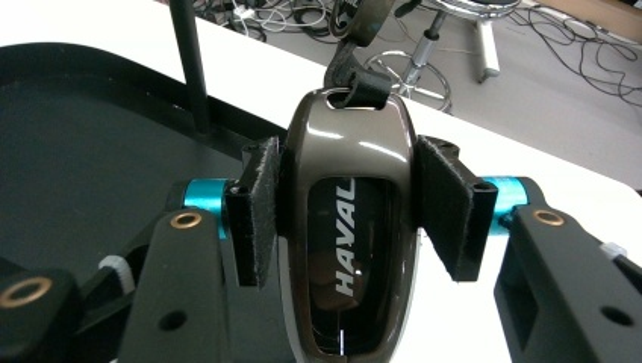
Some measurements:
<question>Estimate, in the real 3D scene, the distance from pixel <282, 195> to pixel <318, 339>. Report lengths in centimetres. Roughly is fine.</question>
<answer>About 5 cm apart.</answer>
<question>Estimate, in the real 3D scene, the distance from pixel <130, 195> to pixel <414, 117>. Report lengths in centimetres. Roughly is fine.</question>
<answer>About 25 cm apart.</answer>
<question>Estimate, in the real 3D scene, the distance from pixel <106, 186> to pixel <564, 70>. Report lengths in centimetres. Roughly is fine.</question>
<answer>About 202 cm apart.</answer>
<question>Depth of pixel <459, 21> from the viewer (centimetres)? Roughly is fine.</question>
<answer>Looks like 167 cm.</answer>
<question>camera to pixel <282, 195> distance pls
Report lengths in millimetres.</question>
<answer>Estimated at 103 mm.</answer>
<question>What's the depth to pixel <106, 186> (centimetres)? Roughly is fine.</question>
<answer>About 22 cm.</answer>
